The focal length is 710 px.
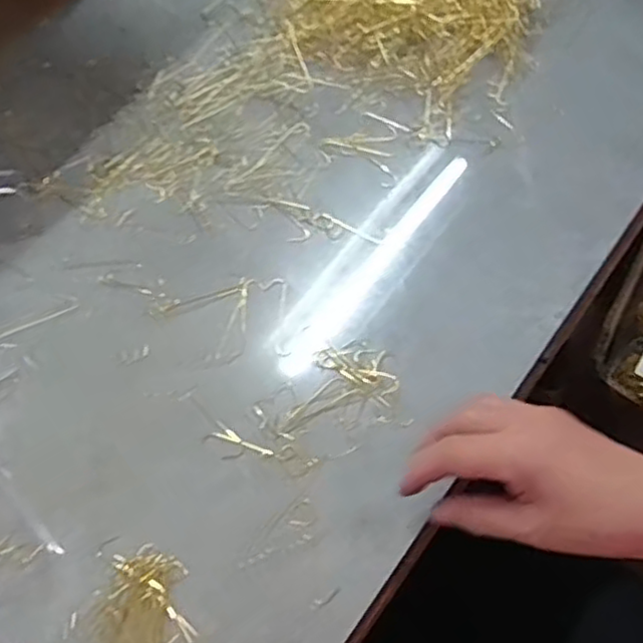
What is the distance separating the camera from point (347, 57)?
641 millimetres

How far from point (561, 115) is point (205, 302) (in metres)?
0.31

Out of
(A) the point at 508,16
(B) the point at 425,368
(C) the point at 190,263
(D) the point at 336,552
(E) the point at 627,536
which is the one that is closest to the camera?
(E) the point at 627,536

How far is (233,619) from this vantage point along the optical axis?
1.332 ft

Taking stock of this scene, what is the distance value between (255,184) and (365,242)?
0.11 meters

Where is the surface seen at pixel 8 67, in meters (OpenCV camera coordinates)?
(-0.292, -0.236, 0.701)

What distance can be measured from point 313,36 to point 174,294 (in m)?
0.29

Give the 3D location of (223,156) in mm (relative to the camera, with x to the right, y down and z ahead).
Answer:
(-81, -136, 606)

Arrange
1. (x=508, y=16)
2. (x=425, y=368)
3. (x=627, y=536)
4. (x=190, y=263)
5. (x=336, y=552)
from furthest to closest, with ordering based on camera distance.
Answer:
(x=508, y=16) > (x=190, y=263) > (x=425, y=368) > (x=336, y=552) > (x=627, y=536)

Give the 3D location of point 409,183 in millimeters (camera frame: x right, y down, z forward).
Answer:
(70, -107, 560)

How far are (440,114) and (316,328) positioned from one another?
0.22 m

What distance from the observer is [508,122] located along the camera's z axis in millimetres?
580

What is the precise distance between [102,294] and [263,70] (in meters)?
0.26

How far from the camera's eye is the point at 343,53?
0.64 m

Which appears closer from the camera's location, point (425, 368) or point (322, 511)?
point (322, 511)

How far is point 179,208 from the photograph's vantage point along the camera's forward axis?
0.58 metres

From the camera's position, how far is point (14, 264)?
1.883 feet

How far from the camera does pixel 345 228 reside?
0.55 m

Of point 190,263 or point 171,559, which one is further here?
point 190,263

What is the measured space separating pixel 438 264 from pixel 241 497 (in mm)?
218

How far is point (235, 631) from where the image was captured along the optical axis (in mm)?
403

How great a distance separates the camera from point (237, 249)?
1.819 ft
